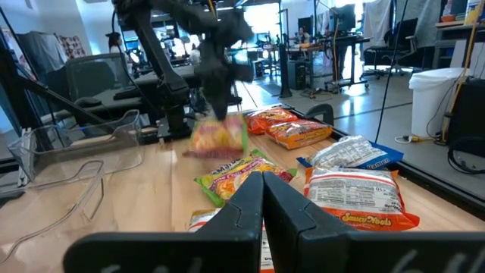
Looking at the image, is the orange-red packet seen at (356, 193) to the left or to the right of the gripper's fingertips?
1: left
2: right
2: right
To line up sideways with the green-yellow Maruchan packet seen at (221, 182), should the gripper move to the left or to the right?
1: right
2: left
2: left
Would the gripper's fingertips pass the green-yellow Maruchan packet seen at (221, 182) on a forward move of 100 millimetres?
1: No
2: Yes
1: No
Would a 400 millimetres forward shift leave the gripper's fingertips short of the orange-red packet seen at (356, 193)?
1: No
2: Yes
1: No
